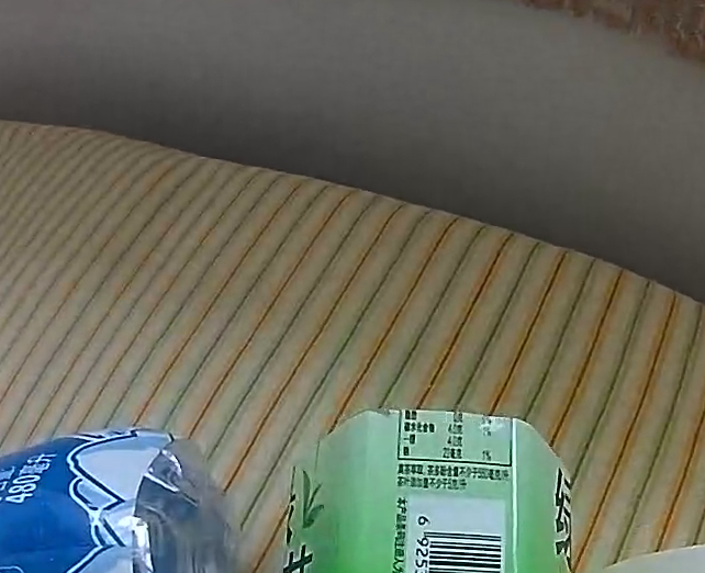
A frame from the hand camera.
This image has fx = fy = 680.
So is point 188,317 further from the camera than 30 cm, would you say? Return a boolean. False
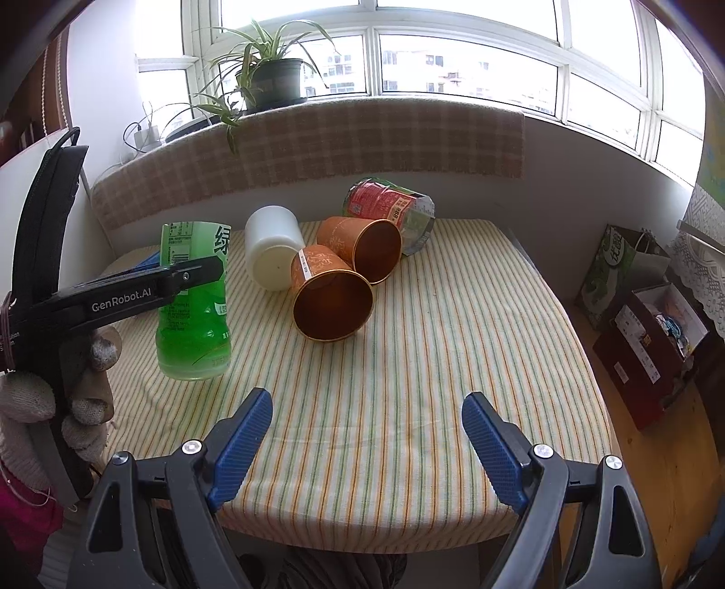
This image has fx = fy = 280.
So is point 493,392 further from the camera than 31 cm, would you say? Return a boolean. False
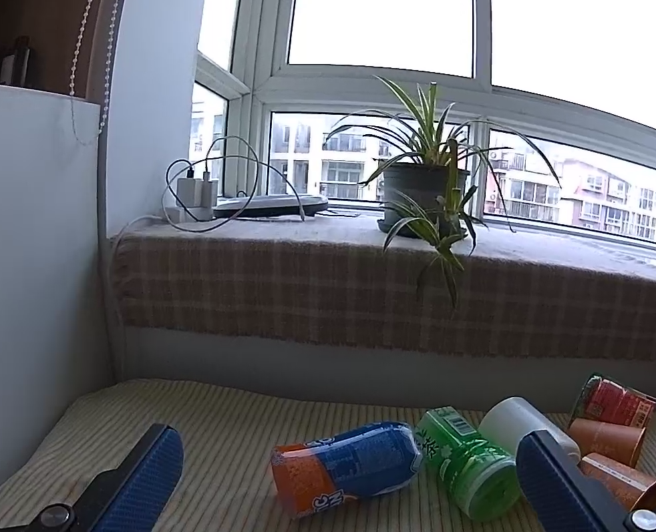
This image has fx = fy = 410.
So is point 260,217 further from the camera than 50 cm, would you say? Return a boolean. True
